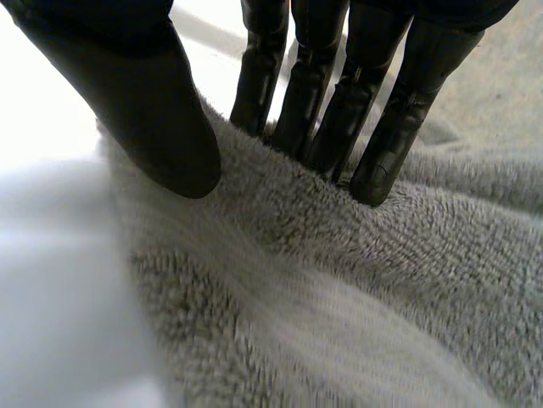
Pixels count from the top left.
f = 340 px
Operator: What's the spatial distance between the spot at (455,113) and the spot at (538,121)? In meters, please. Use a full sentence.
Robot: The distance separating the spot at (455,113) and the spot at (538,121) is roughly 0.14 meters.
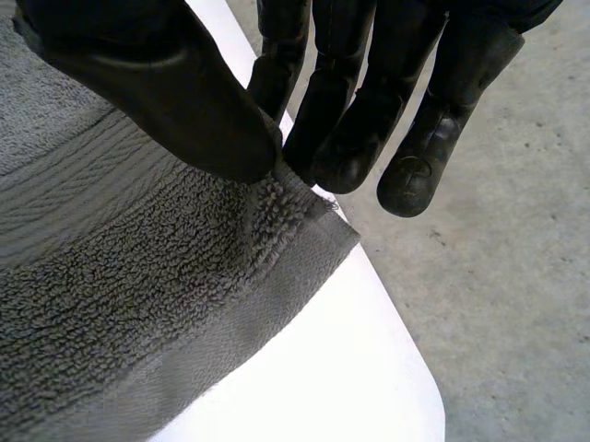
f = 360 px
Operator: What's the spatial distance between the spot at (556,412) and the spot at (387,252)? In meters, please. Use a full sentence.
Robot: The distance separating the spot at (556,412) and the spot at (387,252) is roughly 0.31 meters.
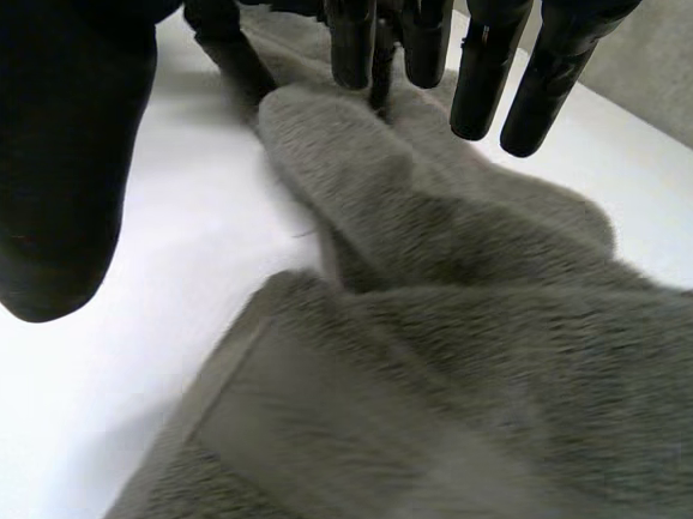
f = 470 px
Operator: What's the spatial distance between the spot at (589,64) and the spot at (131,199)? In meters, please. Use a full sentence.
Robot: The distance separating the spot at (589,64) and the spot at (131,199) is roughly 0.64 meters.
